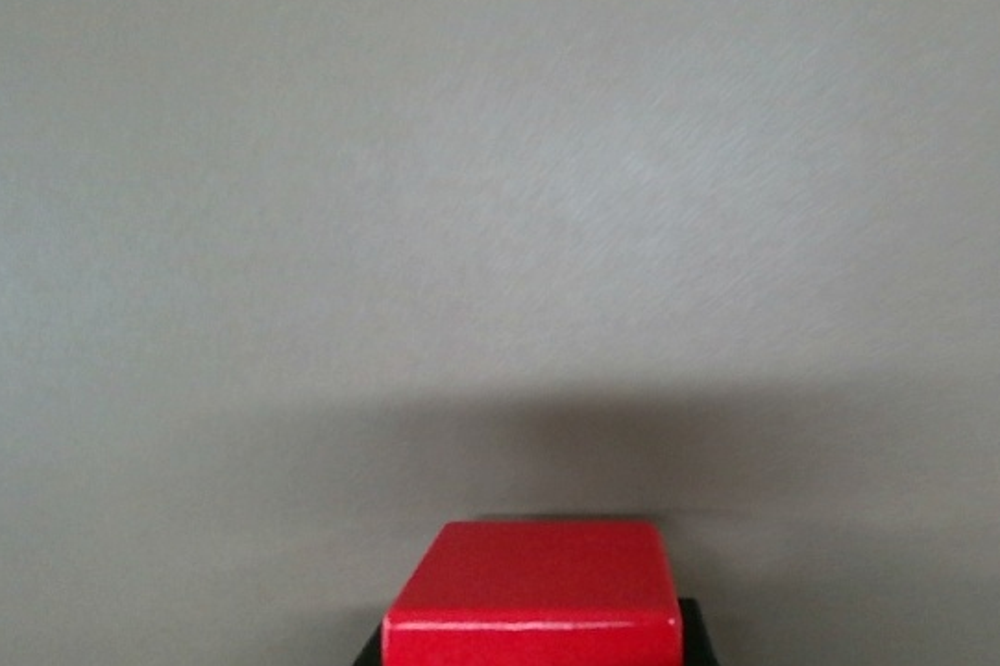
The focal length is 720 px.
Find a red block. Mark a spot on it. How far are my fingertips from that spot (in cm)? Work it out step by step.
Where the fingertips would meet: at (545, 636), depth ≈ 16.4 cm
Red block: at (533, 635), depth ≈ 11.6 cm
Ahead = object depth - fingertip depth = 11.6 - 16.4 = -4.8 cm
Right of the fingertips ≈ 0.1 cm
Down from the fingertips ≈ -1.8 cm
Distance = √(ahead² + right² + down²) = √((-4.8)² + 0.1² + (-1.8)²) = 5.1 cm
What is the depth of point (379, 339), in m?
0.17
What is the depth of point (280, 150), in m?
0.17
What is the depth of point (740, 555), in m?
0.17
